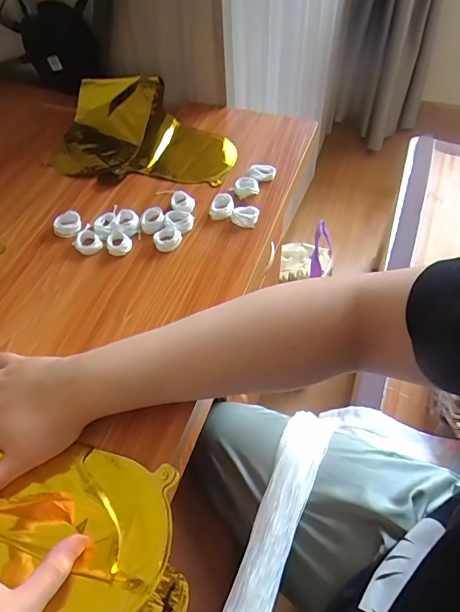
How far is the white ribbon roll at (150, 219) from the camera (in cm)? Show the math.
Endpoints: (152, 207), (152, 235)
Physical size ≈ 3.3 cm
Size in the image = 235 − 207 = 28 px
Focal length ≈ 430 px
Depth = focal length × physical size / size in the image = 430 × 3.3 / 28 = 50.7 cm
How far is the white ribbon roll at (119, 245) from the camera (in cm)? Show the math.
Endpoints: (118, 230), (118, 257)
Physical size ≈ 3.0 cm
Size in the image = 257 − 230 = 27 px
Depth = focal length × physical size / size in the image = 430 × 3.0 / 27 = 47.8 cm
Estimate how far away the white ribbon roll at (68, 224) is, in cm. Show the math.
Endpoints: (52, 224), (82, 224)
Physical size ≈ 3.4 cm
Size in the image = 82 − 52 = 30 px
Depth = focal length × physical size / size in the image = 430 × 3.4 / 30 = 48.7 cm
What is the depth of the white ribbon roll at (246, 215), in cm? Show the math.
Endpoints: (230, 217), (258, 217)
Physical size ≈ 3.2 cm
Size in the image = 258 − 230 = 28 px
Depth = focal length × physical size / size in the image = 430 × 3.2 / 28 = 49.1 cm
